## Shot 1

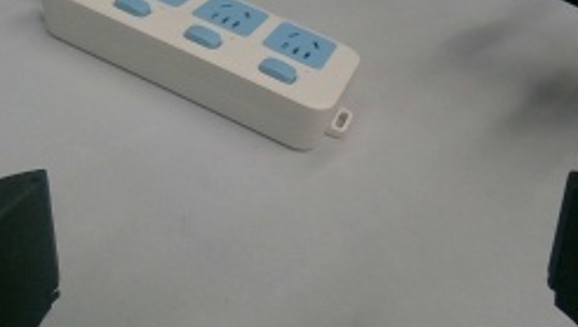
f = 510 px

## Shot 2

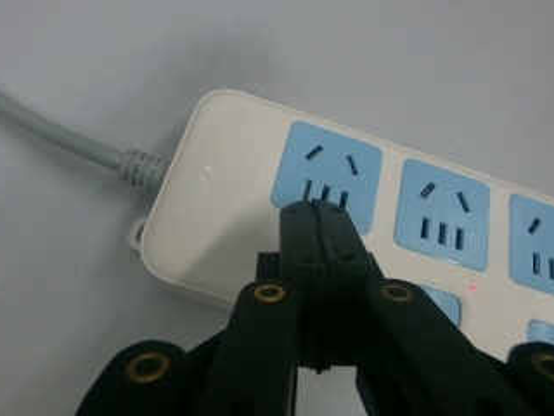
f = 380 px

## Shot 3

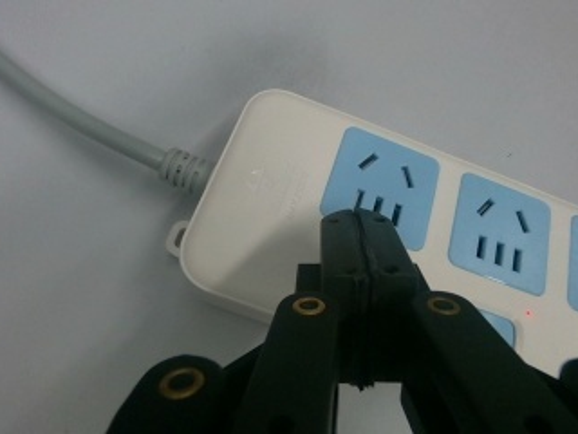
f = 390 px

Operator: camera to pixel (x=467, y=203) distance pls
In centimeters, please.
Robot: 12.7 cm
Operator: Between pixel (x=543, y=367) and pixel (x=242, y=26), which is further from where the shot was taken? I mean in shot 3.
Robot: pixel (x=242, y=26)
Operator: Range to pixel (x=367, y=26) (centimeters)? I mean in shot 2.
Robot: 20.0 cm
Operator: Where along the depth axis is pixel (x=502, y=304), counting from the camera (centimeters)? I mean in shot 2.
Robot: 12.3 cm
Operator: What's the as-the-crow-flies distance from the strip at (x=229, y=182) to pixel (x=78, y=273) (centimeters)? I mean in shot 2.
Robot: 6.3 cm
